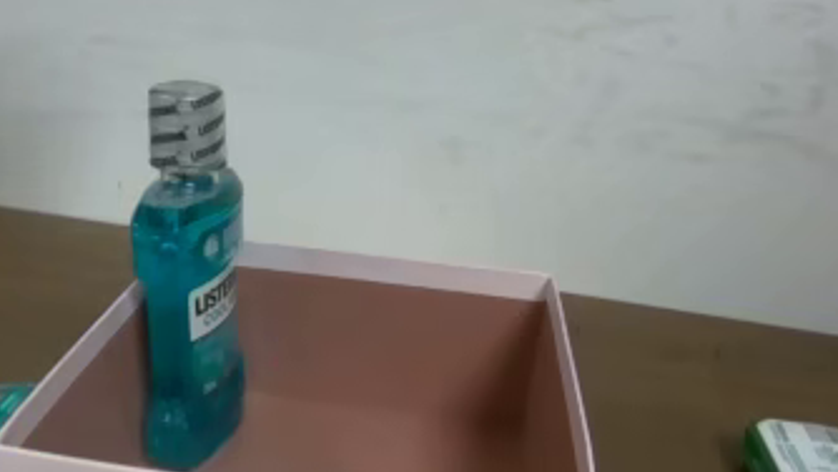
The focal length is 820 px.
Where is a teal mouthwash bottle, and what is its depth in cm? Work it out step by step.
Pixel: (189, 212)
Edge pixels: (136, 274), (234, 274)
Size in pixels = 234 - 136 = 98 px
True size: about 4.2 cm
Depth = focal length * true size / size in pixels = 820 * 4.2 / 98 = 35.1 cm
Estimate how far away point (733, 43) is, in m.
0.516
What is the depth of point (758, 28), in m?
0.509
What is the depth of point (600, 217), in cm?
58.8
